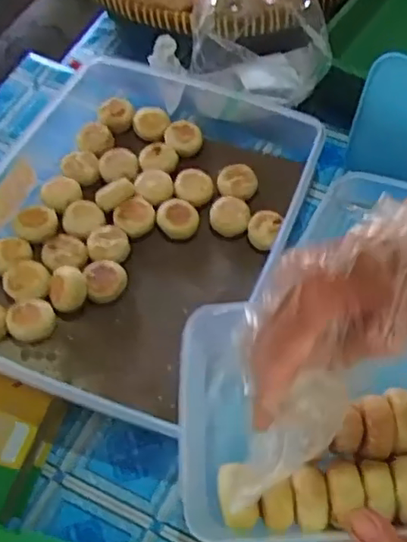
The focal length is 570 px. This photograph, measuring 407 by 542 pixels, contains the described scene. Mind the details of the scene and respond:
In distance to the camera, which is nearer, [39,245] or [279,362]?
[279,362]

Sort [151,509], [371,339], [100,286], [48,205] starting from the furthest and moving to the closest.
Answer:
[48,205], [100,286], [151,509], [371,339]

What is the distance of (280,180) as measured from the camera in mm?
640

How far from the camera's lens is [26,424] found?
0.52 metres

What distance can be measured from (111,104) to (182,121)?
80 millimetres

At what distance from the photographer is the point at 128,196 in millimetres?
617

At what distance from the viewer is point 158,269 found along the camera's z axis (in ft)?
1.93

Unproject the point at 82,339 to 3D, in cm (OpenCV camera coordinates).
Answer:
(-10.9, 6.6, 55.1)

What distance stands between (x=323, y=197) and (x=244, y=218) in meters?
0.09

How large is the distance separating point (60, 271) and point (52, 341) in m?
0.07

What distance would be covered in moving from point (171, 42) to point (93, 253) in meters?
0.27

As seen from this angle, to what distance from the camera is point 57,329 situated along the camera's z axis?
55.7 cm

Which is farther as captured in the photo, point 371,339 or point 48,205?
point 48,205

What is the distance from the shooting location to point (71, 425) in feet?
1.75

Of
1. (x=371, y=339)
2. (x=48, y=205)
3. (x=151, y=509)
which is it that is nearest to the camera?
(x=371, y=339)

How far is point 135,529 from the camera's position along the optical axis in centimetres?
48.0

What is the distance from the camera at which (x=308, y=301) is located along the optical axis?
26.1 centimetres

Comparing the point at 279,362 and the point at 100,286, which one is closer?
the point at 279,362

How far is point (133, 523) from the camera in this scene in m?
0.48

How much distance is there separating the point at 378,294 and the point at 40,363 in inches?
14.63

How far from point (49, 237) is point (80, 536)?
0.939 ft

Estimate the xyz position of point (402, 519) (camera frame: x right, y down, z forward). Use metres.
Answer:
(0.125, 0.157, 0.329)

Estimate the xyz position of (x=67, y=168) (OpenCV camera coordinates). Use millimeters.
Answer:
(-137, -103, 645)
